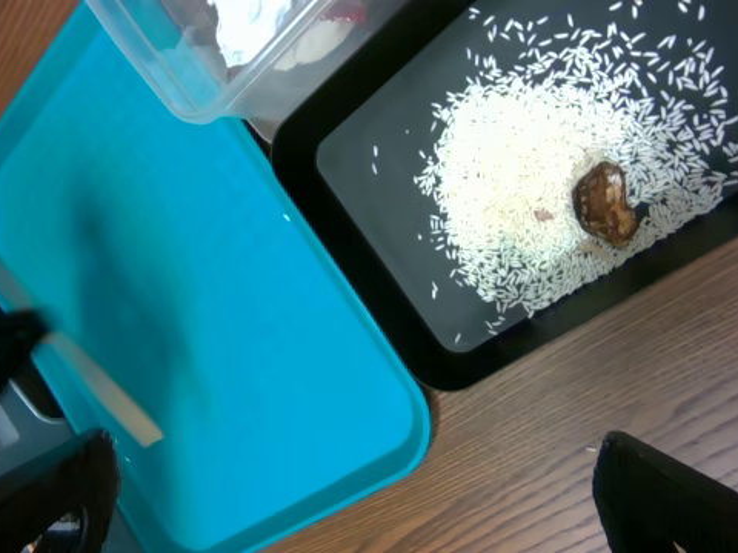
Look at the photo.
Camera-to-black tray @ (343, 212) range?
Options: 12.9 in | 41.2 in | 23.1 in
-> 12.9 in
Need the left-right offset of the black tray @ (343, 212) wrt the fingertips. I need it in inches.
-> left: 0.3 in
